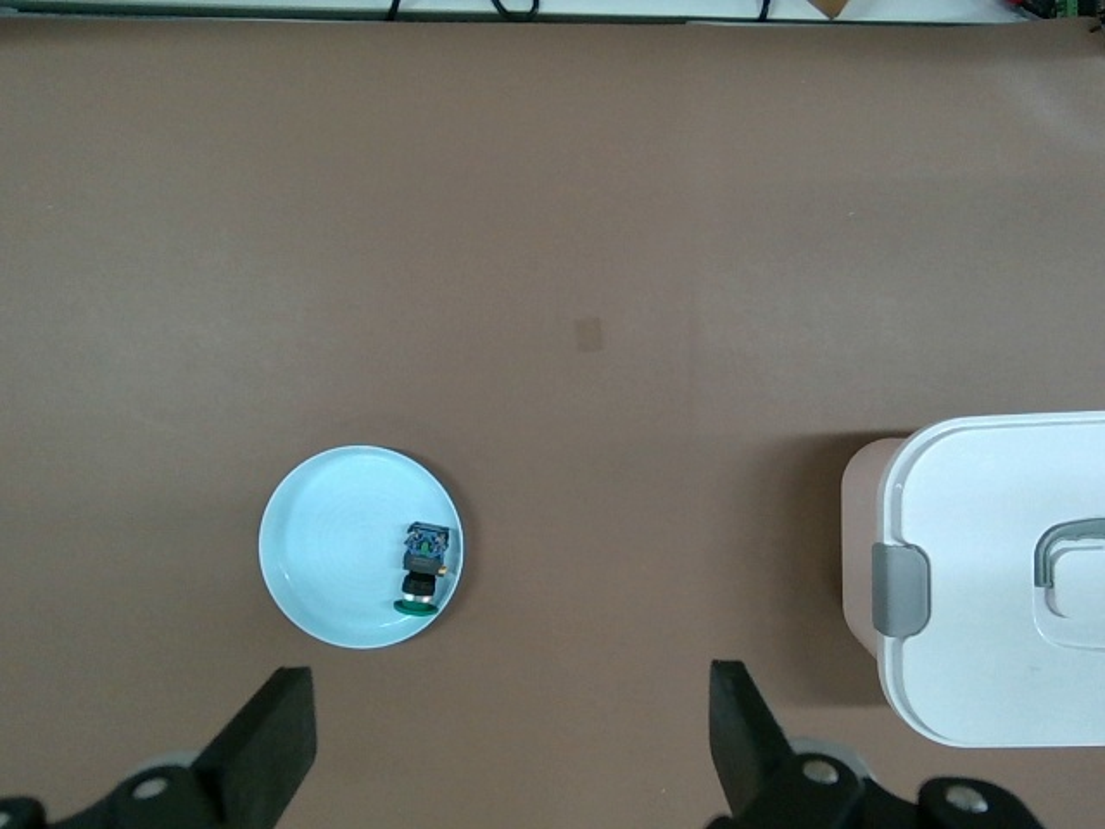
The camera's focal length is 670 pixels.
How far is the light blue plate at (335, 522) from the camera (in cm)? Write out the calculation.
Real span ≈ 18.2 cm
Edge pixels: (361, 446), (361, 646)
Apparent span = 646 - 446 = 200 px
Depth = focal length × real span / apparent span = 670 × 18.2 / 200 = 61.0 cm
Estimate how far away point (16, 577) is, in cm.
61.9
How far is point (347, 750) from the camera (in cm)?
62.1
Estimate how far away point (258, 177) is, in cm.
60.8
